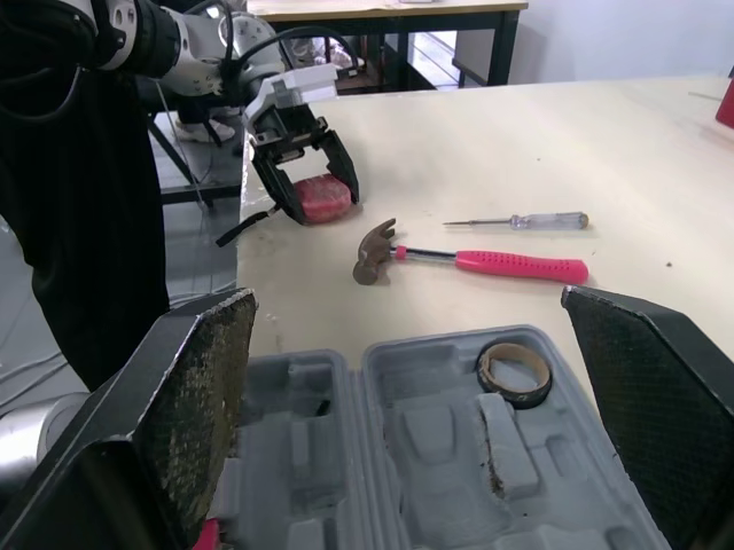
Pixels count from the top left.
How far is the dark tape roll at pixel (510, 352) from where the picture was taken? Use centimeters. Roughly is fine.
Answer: Close to 28 cm.
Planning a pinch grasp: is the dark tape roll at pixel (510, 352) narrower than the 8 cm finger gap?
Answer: Yep.
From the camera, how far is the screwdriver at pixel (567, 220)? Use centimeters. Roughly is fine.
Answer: Depth: 40 cm.
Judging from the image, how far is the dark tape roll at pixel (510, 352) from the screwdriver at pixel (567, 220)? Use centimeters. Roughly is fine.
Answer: I get 17 cm.
